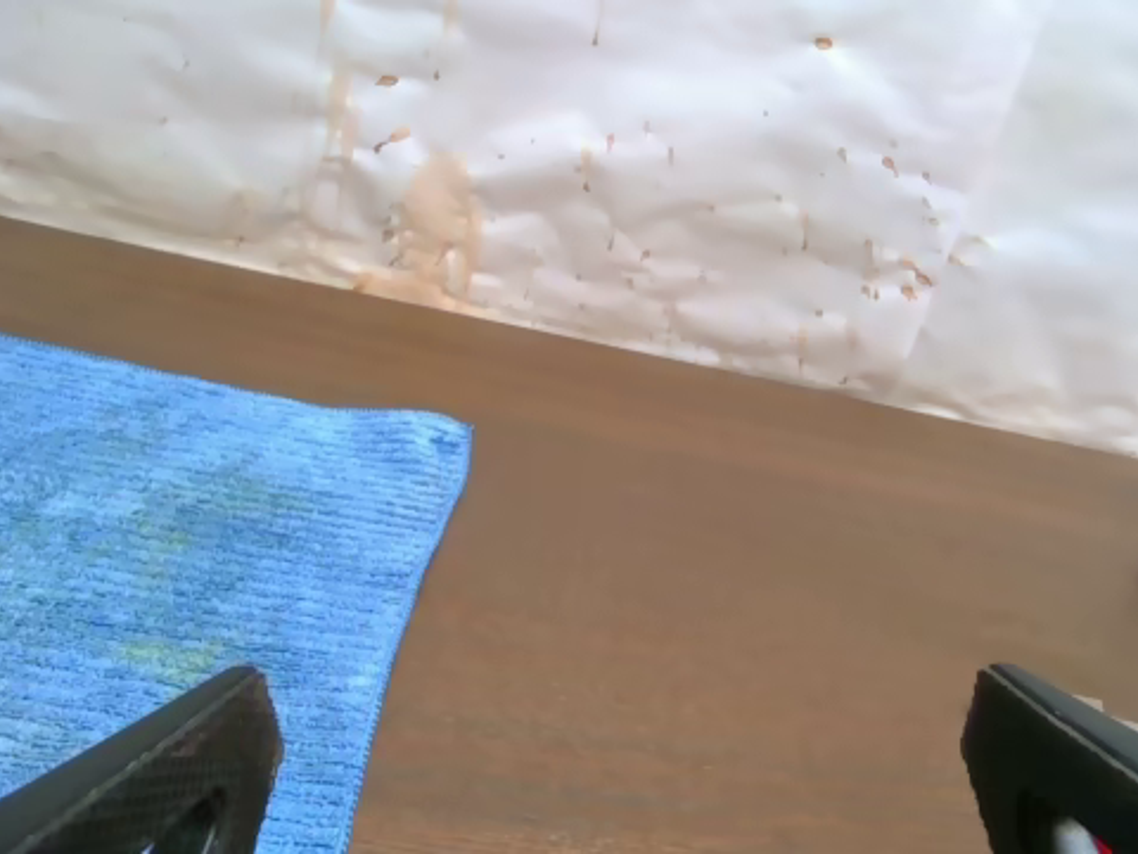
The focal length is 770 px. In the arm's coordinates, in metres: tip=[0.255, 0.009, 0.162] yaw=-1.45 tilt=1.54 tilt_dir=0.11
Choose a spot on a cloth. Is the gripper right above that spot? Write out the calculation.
Cloth: at (98, 570)
Spot straight below the gripper: below the image
Error right in the image ≈ -0.182 m
Error up in the image ≈ 0.164 m
Image right, in the arm's axes = (cos(yaw), sin(yaw)) = (cos(-1.45), sin(-1.45)) = (0.121, -0.993)
Image up, in the arm's axes = (-sin(yaw), cos(yaw)) = (0.993, 0.121)
Move = error right × image right + error up × image up = -0.182 × (0.121, -0.993) + 0.164 × (0.993, 0.121) = (0.141, 0.201) m
Target = tip + move = (0.255, 0.009) + (0.141, 0.201) = (0.396, 0.210) m
Distance to move = √(0.141² + 0.201²) = 0.246 m
Lined up (within 0.02 m)? 0.246 ≥ 0.02, so no
